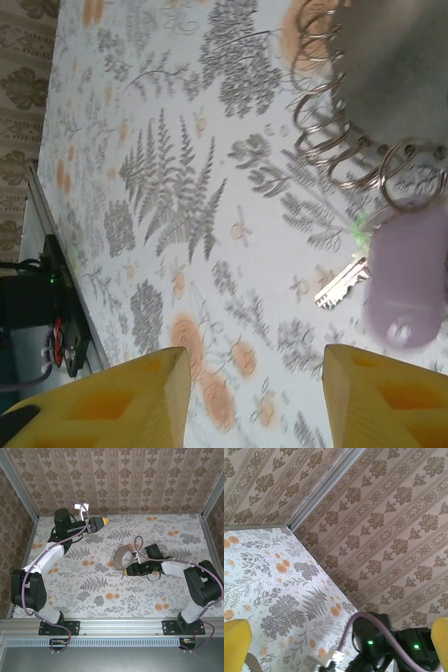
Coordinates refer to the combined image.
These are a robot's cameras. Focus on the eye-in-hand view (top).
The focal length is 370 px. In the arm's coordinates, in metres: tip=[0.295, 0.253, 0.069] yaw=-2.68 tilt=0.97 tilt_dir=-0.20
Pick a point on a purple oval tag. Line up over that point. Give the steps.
Purple oval tag: at (406, 280)
Spot straight below the gripper: (376, 330)
Error right in the picture ≈ 0.012 m
Error up in the picture ≈ 0.018 m
Picture right, in the arm's axes = (cos(yaw), sin(yaw)) = (cos(-2.68), sin(-2.68)) = (-0.895, -0.445)
Picture up, in the arm's axes = (-sin(yaw), cos(yaw)) = (0.445, -0.895)
Move = error right × picture right + error up × picture up = 0.012 × (-0.895, -0.445) + 0.018 × (0.445, -0.895) = (-0.003, -0.021) m
New position = tip + move = (0.295, 0.253) + (-0.003, -0.021) = (0.292, 0.232) m
Distance to move = √((-0.003)² + (-0.021)²) = 0.021 m
Lined up before the move (within 0.02 m)? 0.021 ≥ 0.02, so no
